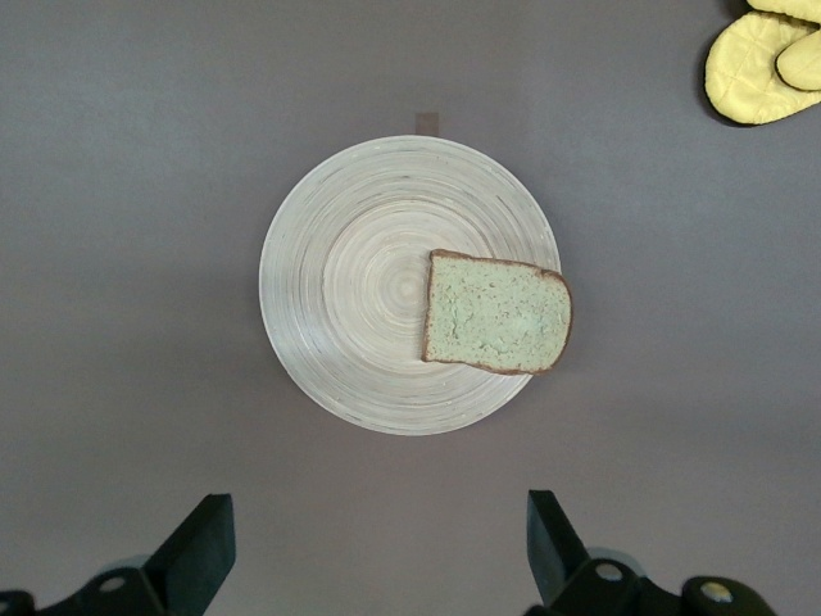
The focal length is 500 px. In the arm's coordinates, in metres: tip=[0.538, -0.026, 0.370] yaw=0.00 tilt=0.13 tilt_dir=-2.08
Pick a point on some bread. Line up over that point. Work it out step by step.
Bread: at (497, 313)
Spot straight below the gripper: (426, 305)
Offset right in the picture ≈ 0.069 m
Offset up in the picture ≈ -0.006 m
Picture right, in the arm's axes = (cos(yaw), sin(yaw)) = (cos(0.00), sin(0.00)) = (1.000, 0.000)
Picture up, in the arm's axes = (-sin(yaw), cos(yaw)) = (0.000, 1.000)
Move = offset right × picture right + offset up × picture up = 0.069 × (1.000, 0.000) + (-0.006) × (0.000, 1.000) = (0.069, -0.006) m
Target = tip + move = (0.538, -0.026) + (0.069, -0.006) = (0.607, -0.032) m
Length of the move = √(0.069² + (-0.006)²) = 0.069 m
Lined up to begin with (within 0.02 m)? 0.069 ≥ 0.02, so no
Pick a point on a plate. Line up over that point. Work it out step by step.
Plate: at (345, 297)
Spot straight below the gripper: (426, 305)
Offset right in the picture ≈ -0.086 m
Offset up in the picture ≈ 0.006 m
Picture right, in the arm's axes = (cos(yaw), sin(yaw)) = (cos(0.00), sin(0.00)) = (1.000, 0.000)
Picture up, in the arm's axes = (-sin(yaw), cos(yaw)) = (0.000, 1.000)
Move = offset right × picture right + offset up × picture up = -0.086 × (1.000, 0.000) + 0.006 × (0.000, 1.000) = (-0.086, 0.006) m
Target = tip + move = (0.538, -0.026) + (-0.086, 0.006) = (0.452, -0.020) m
Length of the move = √((-0.086)² + 0.006²) = 0.086 m
Lined up to begin with (within 0.02 m)? 0.086 ≥ 0.02, so no
